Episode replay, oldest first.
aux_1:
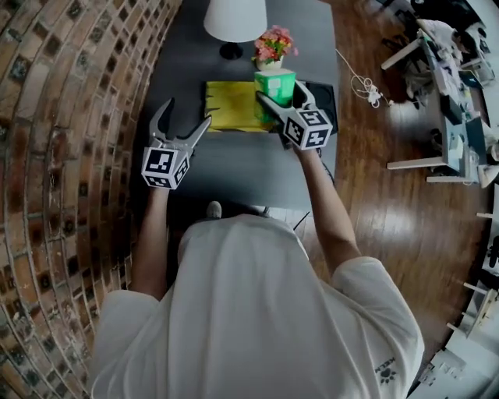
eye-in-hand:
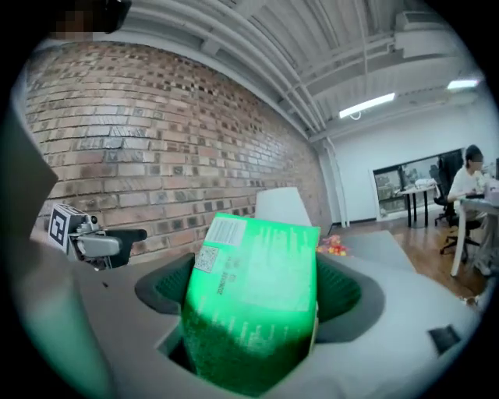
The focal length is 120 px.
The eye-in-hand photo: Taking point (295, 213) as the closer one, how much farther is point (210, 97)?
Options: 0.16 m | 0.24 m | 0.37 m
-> 0.37 m
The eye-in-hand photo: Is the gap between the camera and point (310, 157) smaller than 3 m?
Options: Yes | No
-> Yes
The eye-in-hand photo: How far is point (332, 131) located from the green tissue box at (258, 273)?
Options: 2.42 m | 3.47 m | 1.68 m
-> 3.47 m
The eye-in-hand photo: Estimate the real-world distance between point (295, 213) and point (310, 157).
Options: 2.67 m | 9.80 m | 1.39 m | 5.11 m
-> 2.67 m
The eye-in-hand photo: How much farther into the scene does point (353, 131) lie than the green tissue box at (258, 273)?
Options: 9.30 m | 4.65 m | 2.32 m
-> 2.32 m
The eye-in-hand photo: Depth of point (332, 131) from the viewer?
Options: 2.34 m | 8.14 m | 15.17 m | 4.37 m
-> 2.34 m
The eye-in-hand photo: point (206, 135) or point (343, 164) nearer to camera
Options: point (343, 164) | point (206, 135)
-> point (206, 135)
